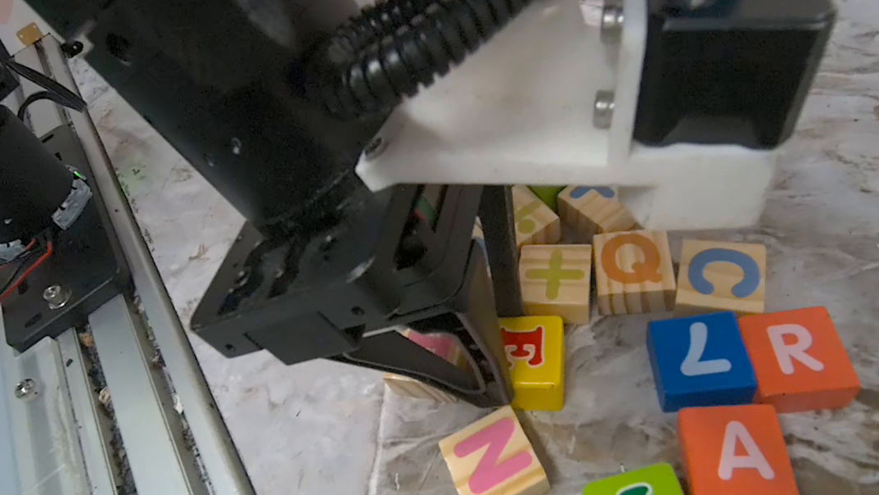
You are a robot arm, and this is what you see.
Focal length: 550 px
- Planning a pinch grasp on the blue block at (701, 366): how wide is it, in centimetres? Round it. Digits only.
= 3
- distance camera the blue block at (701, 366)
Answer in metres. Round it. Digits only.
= 0.19
